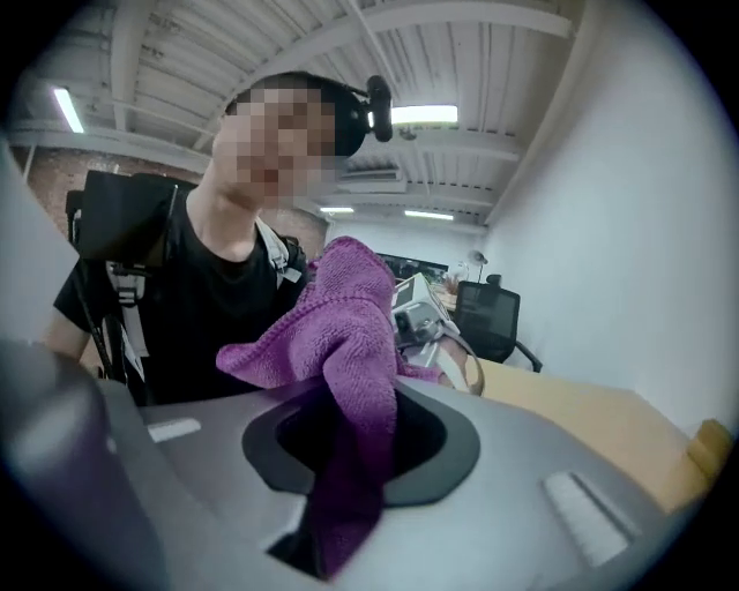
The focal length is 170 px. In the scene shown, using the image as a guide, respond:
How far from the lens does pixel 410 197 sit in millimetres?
3692

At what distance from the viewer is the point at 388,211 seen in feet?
13.89

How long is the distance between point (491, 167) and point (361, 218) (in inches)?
125.76

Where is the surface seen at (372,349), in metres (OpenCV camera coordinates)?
(0.002, 0.025, 0.073)

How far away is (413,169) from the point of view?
2.86m

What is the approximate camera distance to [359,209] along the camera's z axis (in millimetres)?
4424

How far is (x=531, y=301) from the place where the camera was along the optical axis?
1217mm

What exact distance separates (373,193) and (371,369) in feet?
13.98

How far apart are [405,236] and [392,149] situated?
7.175 feet

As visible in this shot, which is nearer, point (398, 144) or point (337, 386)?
point (337, 386)

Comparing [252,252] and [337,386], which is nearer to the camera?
[337,386]

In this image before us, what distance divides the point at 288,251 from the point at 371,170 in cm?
356.4

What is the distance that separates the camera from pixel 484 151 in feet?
6.07

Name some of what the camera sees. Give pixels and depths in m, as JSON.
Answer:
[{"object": "cloth", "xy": [346, 335], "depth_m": 0.075}]

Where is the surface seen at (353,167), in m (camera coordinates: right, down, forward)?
(-0.289, -2.465, 3.136)

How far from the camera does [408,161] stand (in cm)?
261.5

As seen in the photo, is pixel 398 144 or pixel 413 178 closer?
pixel 398 144

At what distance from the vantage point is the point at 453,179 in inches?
115.28
